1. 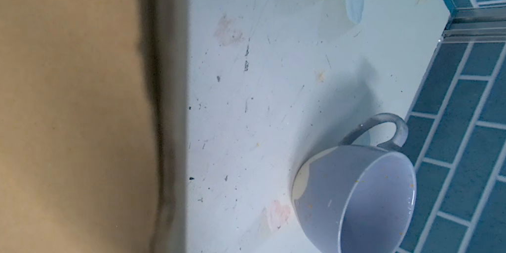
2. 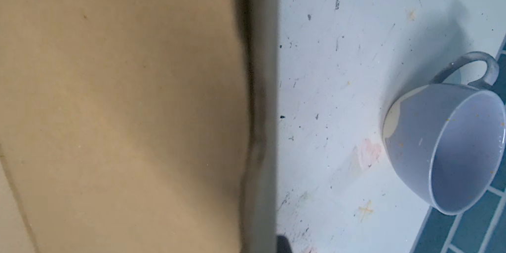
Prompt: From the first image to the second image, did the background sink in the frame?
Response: no

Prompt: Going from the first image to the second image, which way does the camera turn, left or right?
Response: left

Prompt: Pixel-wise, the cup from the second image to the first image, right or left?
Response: left

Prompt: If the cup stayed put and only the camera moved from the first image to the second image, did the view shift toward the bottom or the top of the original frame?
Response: the bottom

